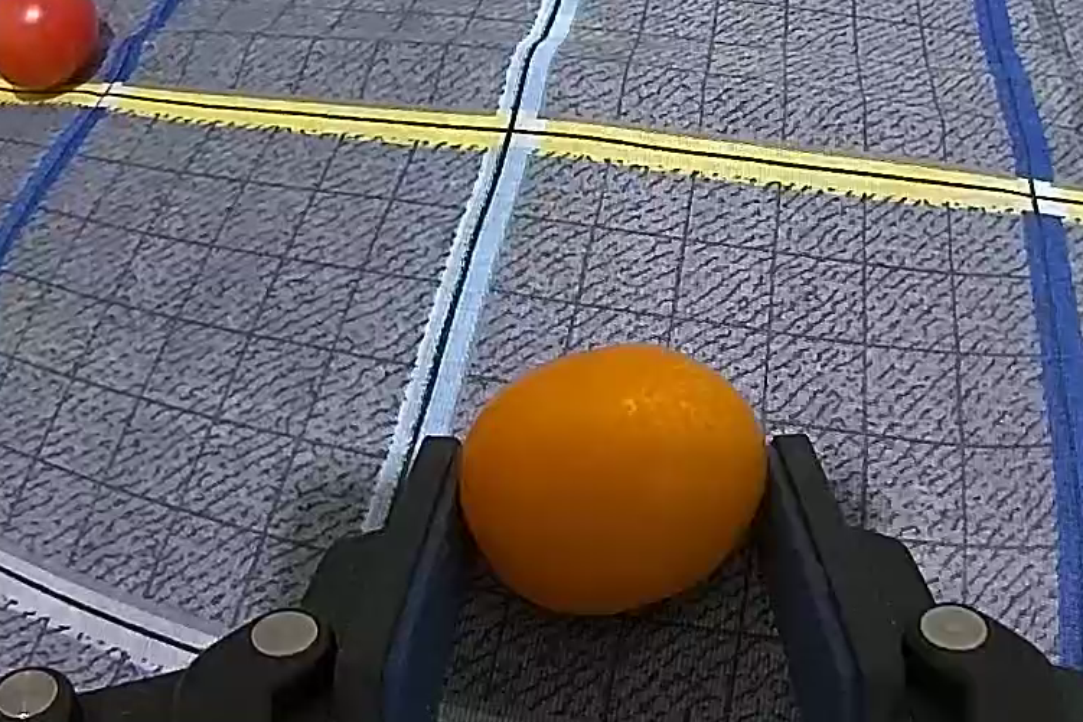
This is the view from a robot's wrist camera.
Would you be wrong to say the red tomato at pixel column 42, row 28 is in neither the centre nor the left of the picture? yes
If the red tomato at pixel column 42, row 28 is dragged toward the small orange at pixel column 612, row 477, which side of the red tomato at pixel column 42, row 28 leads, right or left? right
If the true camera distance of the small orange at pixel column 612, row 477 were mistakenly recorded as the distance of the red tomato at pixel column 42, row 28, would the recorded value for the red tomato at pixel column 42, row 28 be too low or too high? too low
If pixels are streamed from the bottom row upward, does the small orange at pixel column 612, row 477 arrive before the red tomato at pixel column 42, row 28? yes
